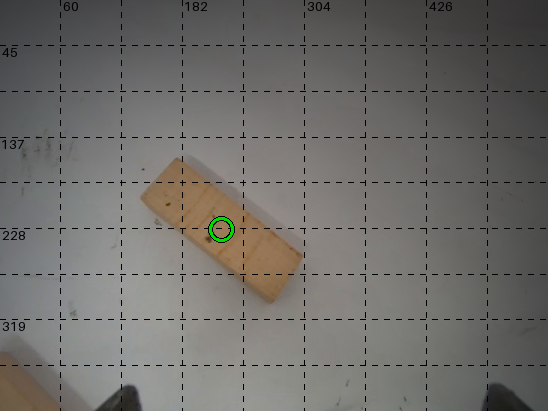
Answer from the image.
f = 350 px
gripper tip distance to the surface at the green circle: 89 millimeters.
